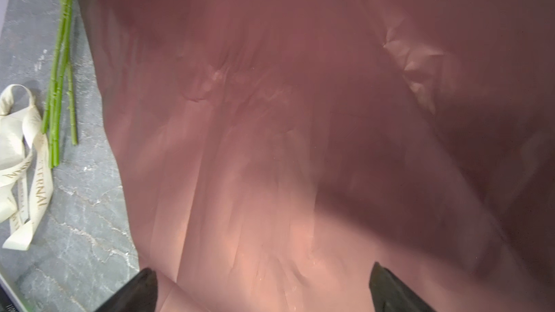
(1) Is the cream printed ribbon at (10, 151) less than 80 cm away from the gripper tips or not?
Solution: Yep
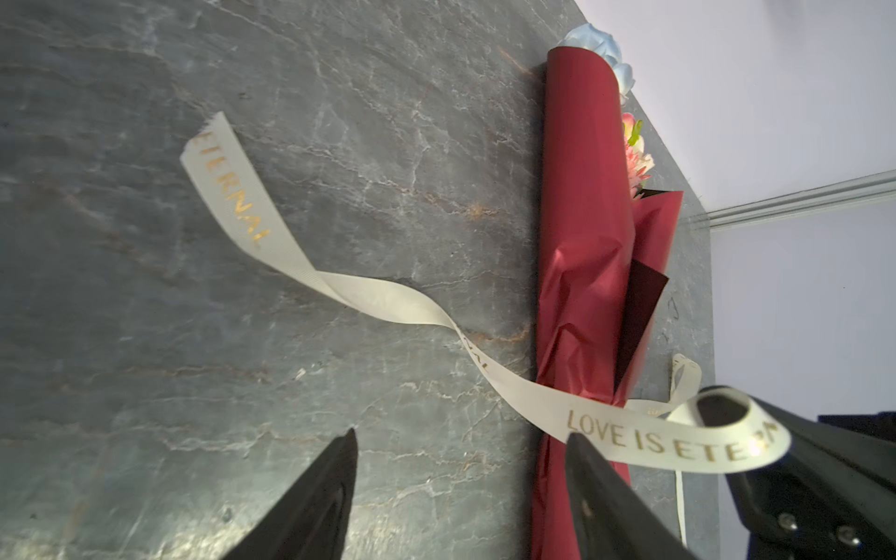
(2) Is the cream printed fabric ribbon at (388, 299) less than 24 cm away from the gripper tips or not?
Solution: Yep
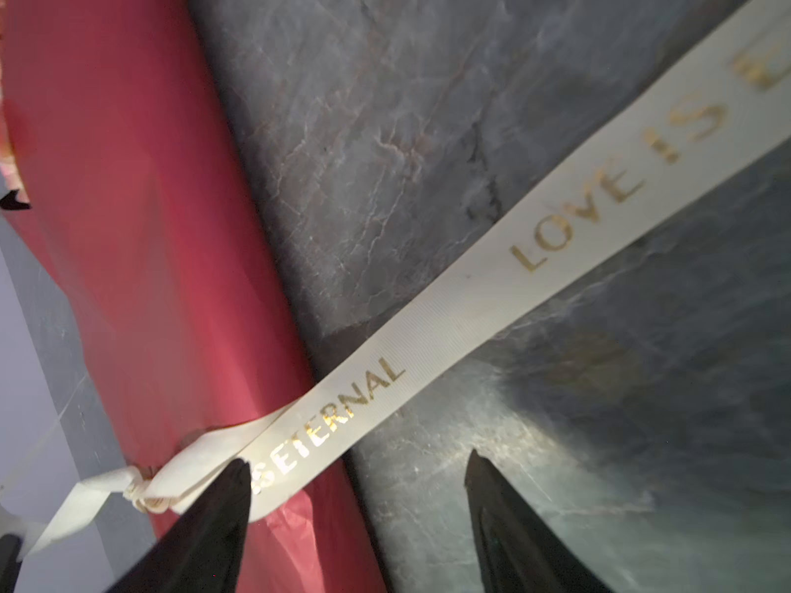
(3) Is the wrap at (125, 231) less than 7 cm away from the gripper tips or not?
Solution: Nope
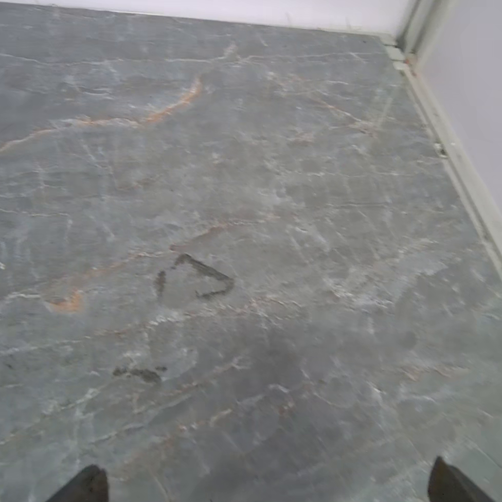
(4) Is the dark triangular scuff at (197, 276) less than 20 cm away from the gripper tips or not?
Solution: Yep
